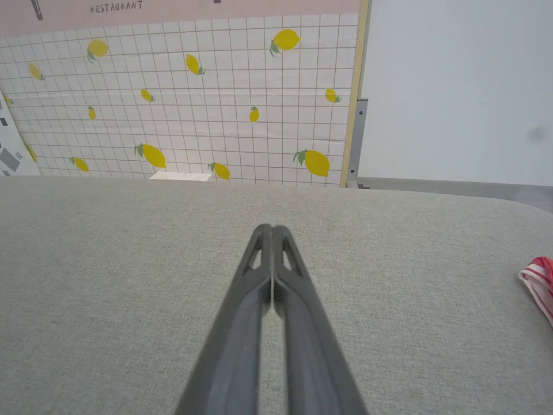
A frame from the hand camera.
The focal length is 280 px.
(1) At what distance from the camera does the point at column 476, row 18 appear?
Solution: approx. 83.5 cm
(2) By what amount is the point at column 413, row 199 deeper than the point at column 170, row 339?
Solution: approx. 20.8 cm
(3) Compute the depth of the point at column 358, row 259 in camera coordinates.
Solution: approx. 30.2 cm
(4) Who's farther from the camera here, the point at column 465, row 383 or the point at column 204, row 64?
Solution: the point at column 204, row 64
